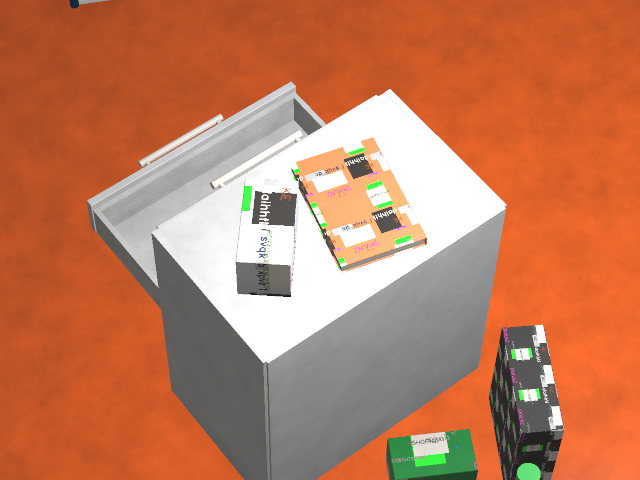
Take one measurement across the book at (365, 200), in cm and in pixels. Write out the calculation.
Real size ≈ 12.3 cm
Endpoints: (317, 224), (398, 184)
Apparent size = √((398 − 317)² + (224 − 184)²) = 90 px
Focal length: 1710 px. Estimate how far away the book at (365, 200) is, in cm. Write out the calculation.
Distance from the camera = focal length × real size / apparent size = 1710 × 12.3 / 90 = 233.7 cm
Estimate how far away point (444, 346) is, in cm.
245.4
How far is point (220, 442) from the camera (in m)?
2.496
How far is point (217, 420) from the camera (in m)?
2.445
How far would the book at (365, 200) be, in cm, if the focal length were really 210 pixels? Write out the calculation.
Distance from the camera = focal length × real size / apparent size = 210 × 12.3 / 90 = 28.7 cm
